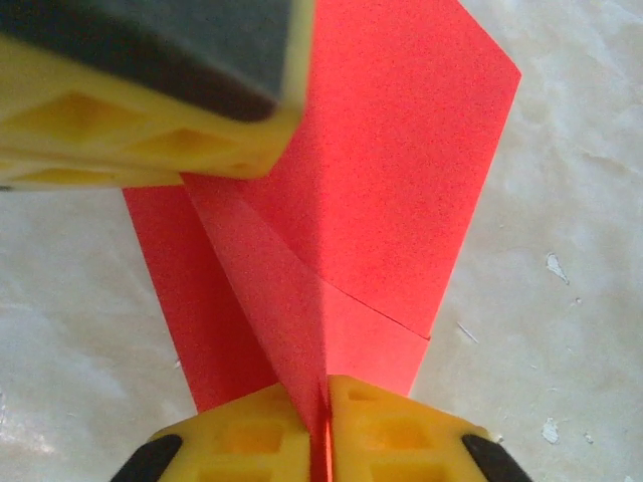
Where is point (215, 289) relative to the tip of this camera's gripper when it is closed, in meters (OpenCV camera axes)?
(-0.028, -0.024, 0.010)

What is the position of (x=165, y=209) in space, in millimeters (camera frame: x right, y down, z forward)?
(-41, -9, 102)

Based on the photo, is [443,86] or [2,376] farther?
[443,86]

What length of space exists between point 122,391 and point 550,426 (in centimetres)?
13.1

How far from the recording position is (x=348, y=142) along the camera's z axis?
0.117 meters

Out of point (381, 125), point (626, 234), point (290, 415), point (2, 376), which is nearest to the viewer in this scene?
point (290, 415)

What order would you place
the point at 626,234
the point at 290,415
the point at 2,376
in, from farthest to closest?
1. the point at 626,234
2. the point at 2,376
3. the point at 290,415

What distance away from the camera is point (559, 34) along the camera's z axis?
0.147m

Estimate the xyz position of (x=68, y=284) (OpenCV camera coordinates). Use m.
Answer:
(-0.062, 0.010, 0.096)

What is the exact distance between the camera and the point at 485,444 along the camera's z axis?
6.2 centimetres

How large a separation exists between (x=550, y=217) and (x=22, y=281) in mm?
159

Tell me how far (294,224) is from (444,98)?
0.065 m

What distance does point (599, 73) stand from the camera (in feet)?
0.494

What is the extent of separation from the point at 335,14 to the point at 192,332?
103 mm

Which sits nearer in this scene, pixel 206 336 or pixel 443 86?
pixel 206 336

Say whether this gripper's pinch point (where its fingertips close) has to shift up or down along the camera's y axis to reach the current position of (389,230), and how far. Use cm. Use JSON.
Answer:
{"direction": "up", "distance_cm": 4.0}

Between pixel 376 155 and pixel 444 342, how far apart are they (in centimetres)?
6.1

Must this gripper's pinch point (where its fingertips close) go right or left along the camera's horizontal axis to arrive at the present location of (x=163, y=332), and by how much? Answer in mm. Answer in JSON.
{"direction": "left", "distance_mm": 41}

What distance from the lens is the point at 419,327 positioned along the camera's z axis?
11.9 cm

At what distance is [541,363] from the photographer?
13.1 cm

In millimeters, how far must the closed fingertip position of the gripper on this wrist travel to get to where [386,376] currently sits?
27

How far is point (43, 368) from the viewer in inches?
3.67

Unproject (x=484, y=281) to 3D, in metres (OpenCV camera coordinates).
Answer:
(0.053, 0.012, 0.128)

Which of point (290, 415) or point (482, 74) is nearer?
point (290, 415)

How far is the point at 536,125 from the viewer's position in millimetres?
140

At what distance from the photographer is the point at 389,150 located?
0.120 metres

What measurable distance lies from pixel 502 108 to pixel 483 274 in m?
0.058
